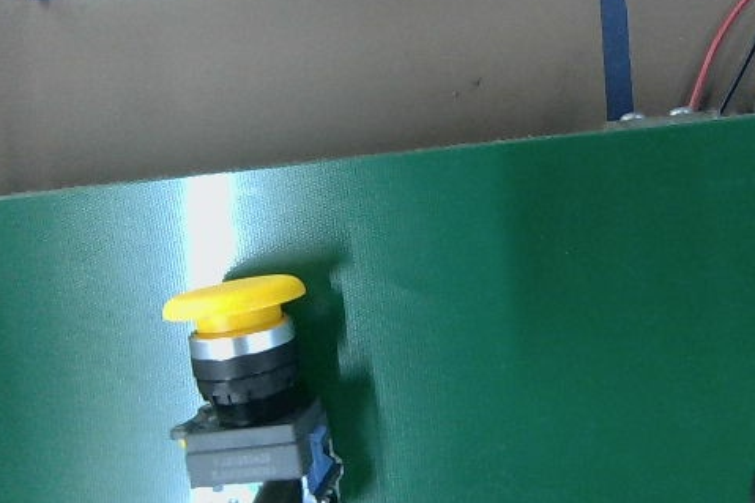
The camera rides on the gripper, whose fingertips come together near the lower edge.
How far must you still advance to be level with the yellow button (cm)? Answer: 5.7 centimetres from the fingertips.
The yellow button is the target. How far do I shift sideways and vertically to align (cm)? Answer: Move 7.8 centimetres left and 2.9 centimetres up.
